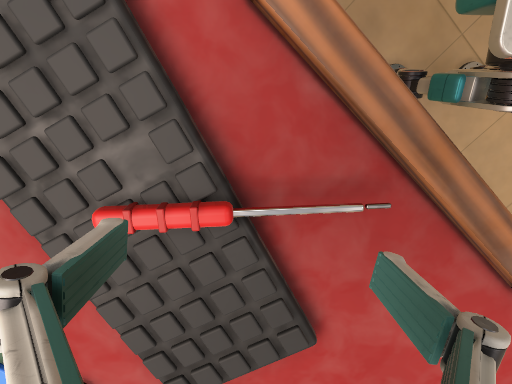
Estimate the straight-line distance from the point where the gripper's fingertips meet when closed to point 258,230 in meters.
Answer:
0.150

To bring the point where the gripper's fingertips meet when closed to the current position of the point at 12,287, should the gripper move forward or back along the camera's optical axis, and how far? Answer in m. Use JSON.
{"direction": "back", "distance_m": 0.076}

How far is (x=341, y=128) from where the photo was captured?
28.5 cm

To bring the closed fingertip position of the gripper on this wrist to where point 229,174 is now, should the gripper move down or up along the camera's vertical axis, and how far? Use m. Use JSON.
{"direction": "up", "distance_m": 0.054}

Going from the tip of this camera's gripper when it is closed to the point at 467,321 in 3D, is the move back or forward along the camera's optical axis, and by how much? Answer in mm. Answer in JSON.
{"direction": "back", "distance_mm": 57}

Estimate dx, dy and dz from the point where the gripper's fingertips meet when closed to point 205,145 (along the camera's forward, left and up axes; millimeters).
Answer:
(100, 46, 80)

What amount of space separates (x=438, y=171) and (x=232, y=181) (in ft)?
0.674

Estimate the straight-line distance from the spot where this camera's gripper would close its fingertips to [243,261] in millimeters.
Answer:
133

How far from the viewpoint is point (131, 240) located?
11.44 inches

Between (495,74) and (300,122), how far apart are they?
506 mm

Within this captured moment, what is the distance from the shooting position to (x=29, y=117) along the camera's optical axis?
0.818 feet

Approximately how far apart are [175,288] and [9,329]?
228 mm

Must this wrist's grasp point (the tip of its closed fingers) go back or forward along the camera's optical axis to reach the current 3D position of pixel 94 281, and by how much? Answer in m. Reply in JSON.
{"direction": "back", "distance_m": 0.040}

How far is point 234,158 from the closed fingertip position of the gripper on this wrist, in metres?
0.143

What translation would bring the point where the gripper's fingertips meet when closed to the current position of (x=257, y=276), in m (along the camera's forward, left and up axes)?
(0.134, -0.003, -0.053)

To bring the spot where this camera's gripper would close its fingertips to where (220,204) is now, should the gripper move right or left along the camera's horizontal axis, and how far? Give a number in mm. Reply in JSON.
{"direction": "left", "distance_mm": 32}

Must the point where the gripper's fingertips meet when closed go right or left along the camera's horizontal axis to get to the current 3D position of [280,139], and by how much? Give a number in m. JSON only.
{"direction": "right", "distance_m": 0.025}

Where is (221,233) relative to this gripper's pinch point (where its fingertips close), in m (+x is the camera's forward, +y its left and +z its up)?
(0.116, 0.033, -0.005)

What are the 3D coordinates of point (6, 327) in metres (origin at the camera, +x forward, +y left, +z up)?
(0.086, 0.074, -0.040)

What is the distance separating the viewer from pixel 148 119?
0.253 m
